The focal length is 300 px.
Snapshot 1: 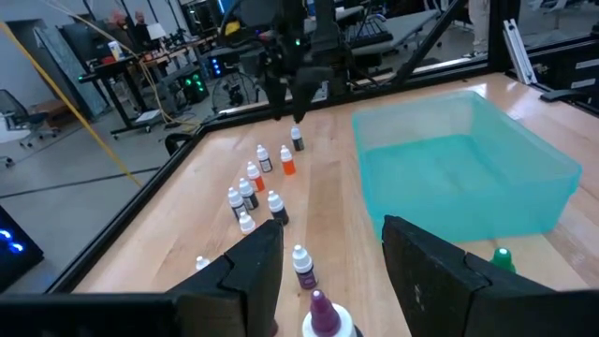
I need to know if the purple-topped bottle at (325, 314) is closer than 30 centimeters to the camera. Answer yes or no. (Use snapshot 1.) Yes.
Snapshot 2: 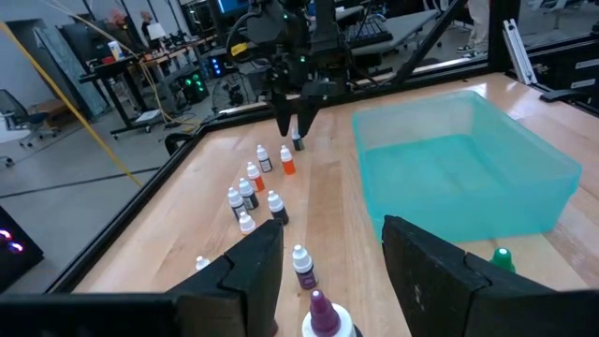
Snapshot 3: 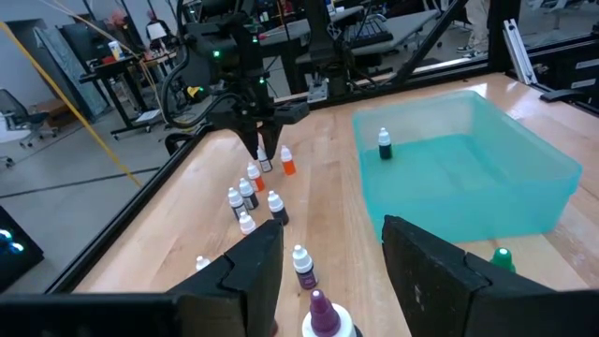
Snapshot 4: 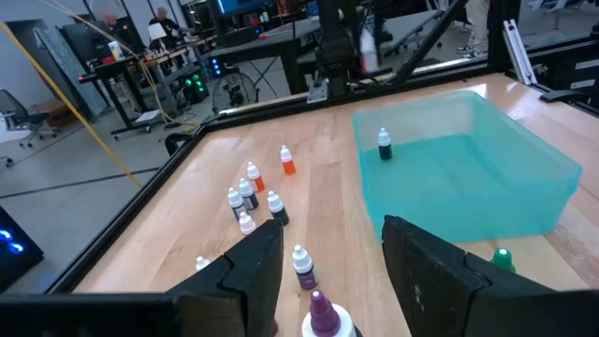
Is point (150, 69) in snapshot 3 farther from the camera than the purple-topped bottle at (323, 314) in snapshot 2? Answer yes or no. Yes.
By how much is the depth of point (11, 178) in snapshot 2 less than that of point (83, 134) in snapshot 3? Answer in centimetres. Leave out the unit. 109.5
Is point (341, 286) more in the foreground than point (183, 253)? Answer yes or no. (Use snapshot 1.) Yes.
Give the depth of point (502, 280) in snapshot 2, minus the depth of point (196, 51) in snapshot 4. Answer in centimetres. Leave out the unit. -457.4
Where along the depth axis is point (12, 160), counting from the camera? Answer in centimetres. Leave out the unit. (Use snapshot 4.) 442.1
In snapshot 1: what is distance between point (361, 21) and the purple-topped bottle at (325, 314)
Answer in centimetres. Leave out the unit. 116.2
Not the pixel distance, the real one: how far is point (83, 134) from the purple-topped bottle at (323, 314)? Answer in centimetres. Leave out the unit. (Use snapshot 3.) 605.1
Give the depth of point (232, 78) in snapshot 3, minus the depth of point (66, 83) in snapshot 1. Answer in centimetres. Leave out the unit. -395.0
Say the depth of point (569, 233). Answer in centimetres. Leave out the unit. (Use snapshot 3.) 27.7
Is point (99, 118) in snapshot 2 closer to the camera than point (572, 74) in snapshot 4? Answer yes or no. No.
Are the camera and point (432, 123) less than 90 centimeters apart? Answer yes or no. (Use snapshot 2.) Yes.
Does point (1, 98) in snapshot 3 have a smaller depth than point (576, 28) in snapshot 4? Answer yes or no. No.
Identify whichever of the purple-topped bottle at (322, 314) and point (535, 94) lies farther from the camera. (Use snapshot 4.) point (535, 94)
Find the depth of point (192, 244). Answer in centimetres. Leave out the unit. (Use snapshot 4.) 40.6
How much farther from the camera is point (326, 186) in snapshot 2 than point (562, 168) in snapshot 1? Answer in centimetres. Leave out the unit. 18.5
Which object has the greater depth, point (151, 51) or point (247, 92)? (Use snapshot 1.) point (151, 51)
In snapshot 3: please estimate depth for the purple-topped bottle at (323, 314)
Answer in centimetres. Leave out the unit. 14.5
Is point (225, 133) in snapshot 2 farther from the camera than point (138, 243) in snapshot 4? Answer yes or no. Yes.
